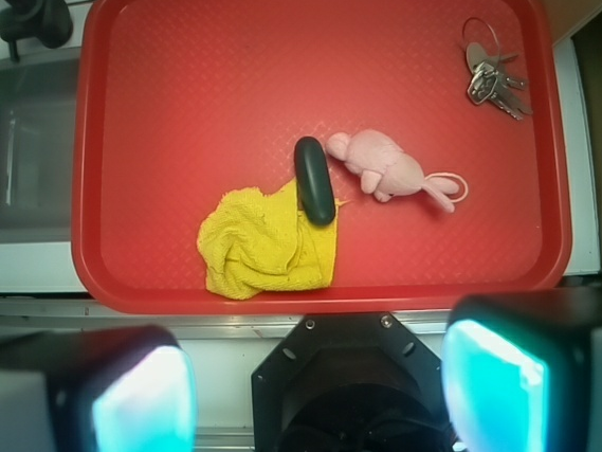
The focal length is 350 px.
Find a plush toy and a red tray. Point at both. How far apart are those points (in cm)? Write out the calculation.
Plush toy: at (388, 173), depth ~ 25.8 cm
Red tray: at (213, 65), depth ~ 29.6 cm
Offset in the image plane ~ 17.4 cm
Depth offset = 29.6 - 25.8 = 3.8 cm
Total distance = sqrt(offset in the image plane**2 + depth offset**2) = sqrt(17.4**2 + 3.8**2) = 17.8 cm
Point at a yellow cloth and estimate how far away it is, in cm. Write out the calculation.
Pixel: (259, 245)
Opposite edges: (198, 249), (336, 229)
Apparent size = sqrt((336 - 198)**2 + (249 - 229)**2) = 139 px
Real size ~ 11.0 cm
Depth = focal length * real size / apparent size = 350 * 11.0 / 139 = 27.7 cm
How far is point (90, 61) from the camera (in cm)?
27.9
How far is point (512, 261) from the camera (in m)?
0.288
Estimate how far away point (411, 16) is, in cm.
30.1
